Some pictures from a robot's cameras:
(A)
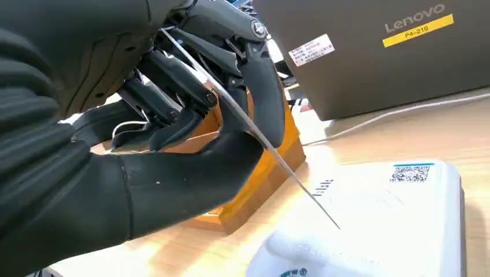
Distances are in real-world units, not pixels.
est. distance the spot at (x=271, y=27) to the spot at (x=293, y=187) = 24.3 cm
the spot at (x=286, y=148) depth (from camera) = 31.8 cm
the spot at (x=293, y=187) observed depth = 27.9 cm
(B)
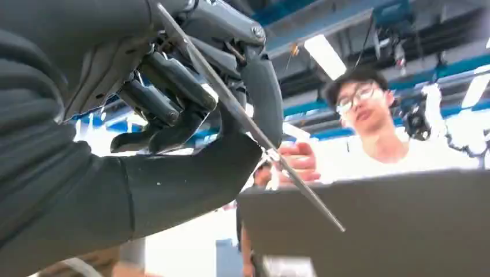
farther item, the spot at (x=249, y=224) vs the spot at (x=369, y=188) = the spot at (x=249, y=224)
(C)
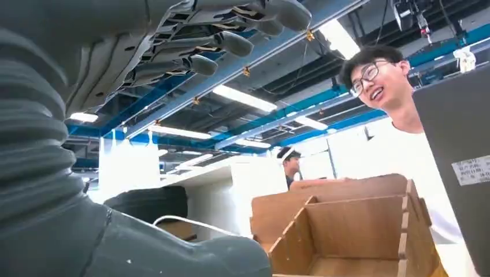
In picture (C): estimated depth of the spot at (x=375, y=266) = 21.0 cm
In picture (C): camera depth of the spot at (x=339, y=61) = 332.4 cm
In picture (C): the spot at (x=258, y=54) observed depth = 283.1 cm
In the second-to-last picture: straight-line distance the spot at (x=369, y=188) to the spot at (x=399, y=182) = 2.5 cm
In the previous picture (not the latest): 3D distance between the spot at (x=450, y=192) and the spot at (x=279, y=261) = 18.8 cm
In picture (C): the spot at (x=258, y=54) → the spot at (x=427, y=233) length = 285.1 cm
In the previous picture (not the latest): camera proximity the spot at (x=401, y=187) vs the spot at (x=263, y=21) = the spot at (x=401, y=187)
